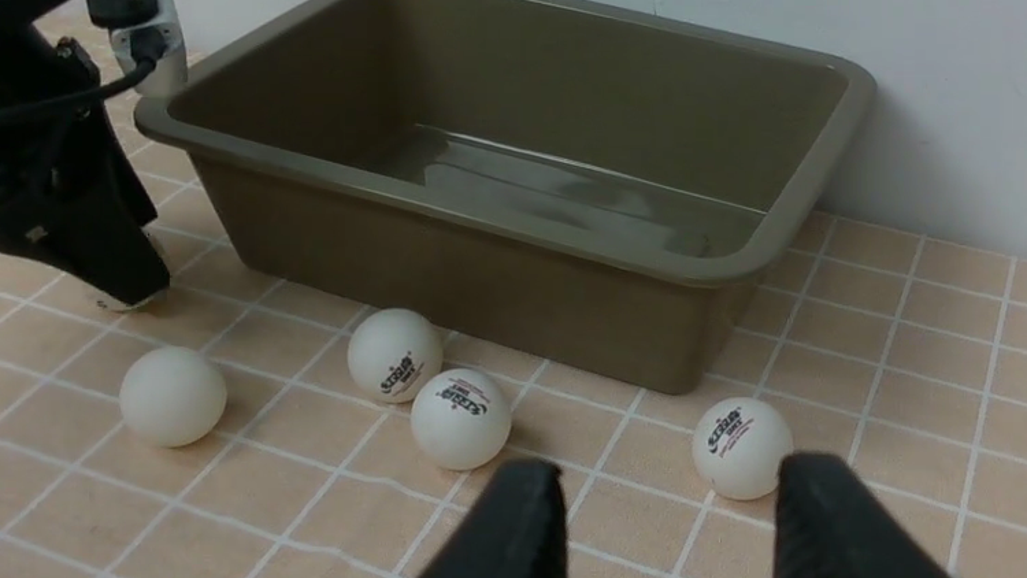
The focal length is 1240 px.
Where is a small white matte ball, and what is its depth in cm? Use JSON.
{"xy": [397, 344], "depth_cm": 52.0}
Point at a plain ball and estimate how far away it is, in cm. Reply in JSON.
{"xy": [173, 385], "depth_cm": 49.4}
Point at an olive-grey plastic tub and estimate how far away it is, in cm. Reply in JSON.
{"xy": [526, 163], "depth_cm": 71.8}
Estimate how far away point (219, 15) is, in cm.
81.1
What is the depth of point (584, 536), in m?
0.48
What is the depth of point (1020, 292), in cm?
63.7
